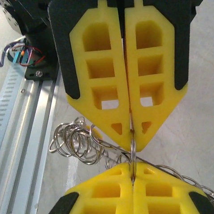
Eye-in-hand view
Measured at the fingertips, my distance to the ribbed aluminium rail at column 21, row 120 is 33 centimeters.
